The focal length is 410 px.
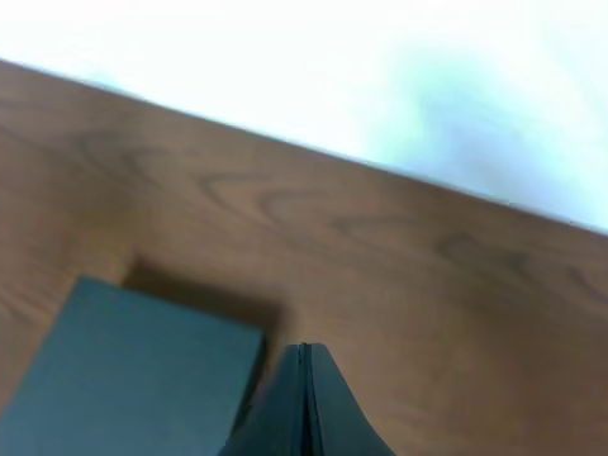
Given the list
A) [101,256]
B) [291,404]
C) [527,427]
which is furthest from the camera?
[101,256]

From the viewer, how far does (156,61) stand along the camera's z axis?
21.20 inches

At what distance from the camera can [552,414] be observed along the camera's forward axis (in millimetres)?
442

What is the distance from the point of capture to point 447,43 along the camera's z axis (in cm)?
37.3

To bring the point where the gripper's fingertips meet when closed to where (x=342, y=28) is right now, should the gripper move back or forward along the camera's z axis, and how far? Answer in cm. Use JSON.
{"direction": "forward", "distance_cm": 30.0}

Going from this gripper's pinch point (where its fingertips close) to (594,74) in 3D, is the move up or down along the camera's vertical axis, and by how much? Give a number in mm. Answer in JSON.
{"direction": "up", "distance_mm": 168}

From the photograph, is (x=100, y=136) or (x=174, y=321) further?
(x=100, y=136)

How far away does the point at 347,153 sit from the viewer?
0.57m

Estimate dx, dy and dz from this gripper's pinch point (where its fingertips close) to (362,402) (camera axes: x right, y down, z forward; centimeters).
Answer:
(6.4, 15.5, 35.1)

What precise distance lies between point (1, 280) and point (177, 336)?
0.28 meters

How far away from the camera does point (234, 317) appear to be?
1.590 ft

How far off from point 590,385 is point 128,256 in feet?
1.84

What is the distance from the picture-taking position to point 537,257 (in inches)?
20.54

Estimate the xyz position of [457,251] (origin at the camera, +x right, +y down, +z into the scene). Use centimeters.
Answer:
(19.6, 3.0, 52.4)

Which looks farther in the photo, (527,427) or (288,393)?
(527,427)

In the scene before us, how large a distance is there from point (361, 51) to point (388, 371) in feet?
1.13

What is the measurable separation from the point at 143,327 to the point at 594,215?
0.54 m

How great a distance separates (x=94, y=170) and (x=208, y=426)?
1.290 feet

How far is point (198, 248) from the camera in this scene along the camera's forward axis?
52.2cm

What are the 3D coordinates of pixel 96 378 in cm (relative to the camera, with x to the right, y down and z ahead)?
(-18.9, 13.7, 37.2)

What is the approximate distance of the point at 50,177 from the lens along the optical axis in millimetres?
566

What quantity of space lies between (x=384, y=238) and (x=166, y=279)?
0.912ft

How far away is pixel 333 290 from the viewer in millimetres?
501

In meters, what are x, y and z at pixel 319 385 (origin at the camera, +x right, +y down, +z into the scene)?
(0.003, 0.027, 0.071)

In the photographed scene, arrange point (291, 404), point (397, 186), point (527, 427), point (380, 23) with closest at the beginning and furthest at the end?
point (291, 404) → point (380, 23) → point (527, 427) → point (397, 186)

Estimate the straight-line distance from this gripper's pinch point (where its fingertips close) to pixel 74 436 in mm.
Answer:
355
